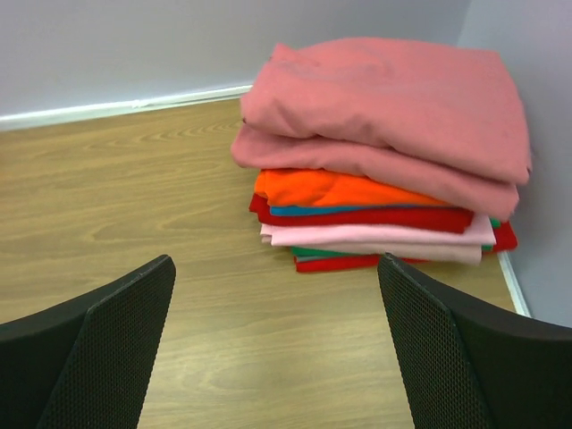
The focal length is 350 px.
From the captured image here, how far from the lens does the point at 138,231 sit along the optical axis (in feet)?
1.67

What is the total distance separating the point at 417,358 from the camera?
0.10 metres

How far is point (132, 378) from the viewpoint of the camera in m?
0.11

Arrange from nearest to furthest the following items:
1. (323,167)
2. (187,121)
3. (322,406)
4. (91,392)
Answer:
1. (91,392)
2. (323,167)
3. (322,406)
4. (187,121)

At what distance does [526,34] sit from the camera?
1.309 ft

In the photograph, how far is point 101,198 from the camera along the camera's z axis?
1.780 ft

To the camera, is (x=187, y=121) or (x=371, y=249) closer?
(x=371, y=249)

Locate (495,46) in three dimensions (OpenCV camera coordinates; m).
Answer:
(0.276, -0.227, 0.461)

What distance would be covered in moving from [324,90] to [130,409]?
0.28m

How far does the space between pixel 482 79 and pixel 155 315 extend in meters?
0.41

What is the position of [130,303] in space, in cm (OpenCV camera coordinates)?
(-4.9, 2.7, 10.8)

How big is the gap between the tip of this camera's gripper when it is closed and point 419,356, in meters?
0.07

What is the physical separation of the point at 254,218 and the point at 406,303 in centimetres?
39.4

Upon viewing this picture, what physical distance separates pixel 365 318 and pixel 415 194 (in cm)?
16.8

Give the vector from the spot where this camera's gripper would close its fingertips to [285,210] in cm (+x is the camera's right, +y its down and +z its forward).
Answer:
(0.3, -2.6, 23.8)

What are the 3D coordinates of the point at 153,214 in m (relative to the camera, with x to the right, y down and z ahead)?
(-0.201, -0.002, 0.520)

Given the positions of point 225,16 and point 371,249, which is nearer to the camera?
point 371,249

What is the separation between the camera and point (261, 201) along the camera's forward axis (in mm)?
423

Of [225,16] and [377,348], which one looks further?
[225,16]

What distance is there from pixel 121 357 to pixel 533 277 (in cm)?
48.1

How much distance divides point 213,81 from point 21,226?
384mm

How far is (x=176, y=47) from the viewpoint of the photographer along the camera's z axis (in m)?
0.55

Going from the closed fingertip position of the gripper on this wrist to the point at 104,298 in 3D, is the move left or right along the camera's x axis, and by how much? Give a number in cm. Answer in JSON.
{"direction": "left", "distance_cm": 4.5}

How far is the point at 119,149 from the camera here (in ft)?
1.92

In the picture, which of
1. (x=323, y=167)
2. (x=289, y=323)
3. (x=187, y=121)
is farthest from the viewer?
(x=187, y=121)

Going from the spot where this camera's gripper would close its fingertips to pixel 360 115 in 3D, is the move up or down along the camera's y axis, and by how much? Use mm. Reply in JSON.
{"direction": "up", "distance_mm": 107}

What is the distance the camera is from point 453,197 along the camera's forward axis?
0.32 metres
